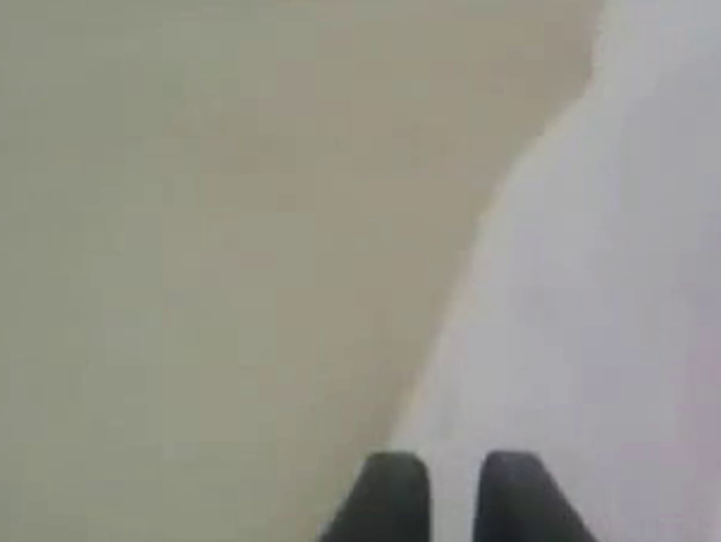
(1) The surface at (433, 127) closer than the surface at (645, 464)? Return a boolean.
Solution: False
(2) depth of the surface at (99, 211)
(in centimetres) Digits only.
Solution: 24.9
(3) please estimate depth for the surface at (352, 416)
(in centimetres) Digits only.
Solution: 22.7
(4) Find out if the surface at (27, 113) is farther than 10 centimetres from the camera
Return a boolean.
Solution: True
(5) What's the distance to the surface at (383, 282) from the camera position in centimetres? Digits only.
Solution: 24.1
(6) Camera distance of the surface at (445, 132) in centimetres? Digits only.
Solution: 26.0
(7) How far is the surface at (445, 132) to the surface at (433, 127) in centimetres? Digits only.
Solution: 0.3
